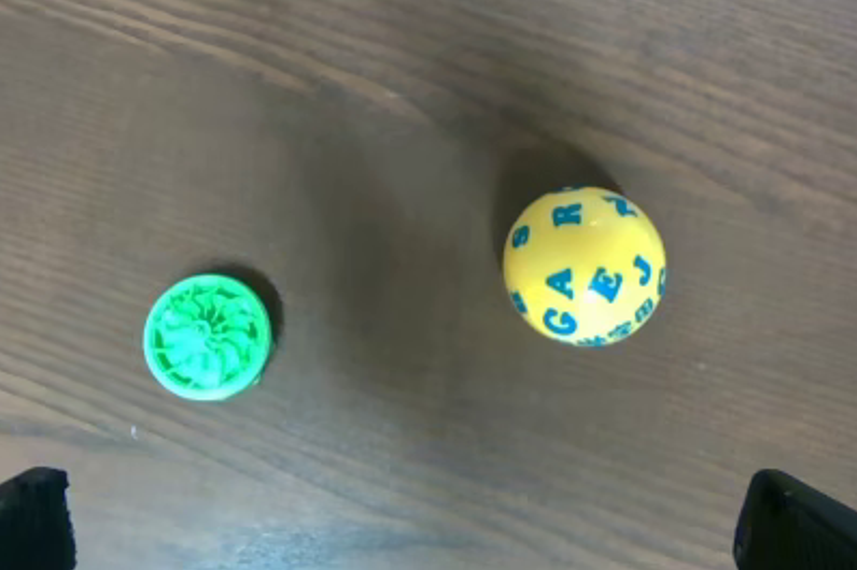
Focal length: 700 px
Q1. For an arm entering from the right edge of the camera's view, which of the green disc toy or the yellow lettered ball is first in line?
A1. The yellow lettered ball.

Q2. Discarding the one that sits lower in the picture, which of the green disc toy or the yellow lettered ball is kept?
A2. The yellow lettered ball.

Q3. If a sideways scanning beam hits the yellow lettered ball after the green disc toy, is it travelling toward the right or left?
A3. Right.

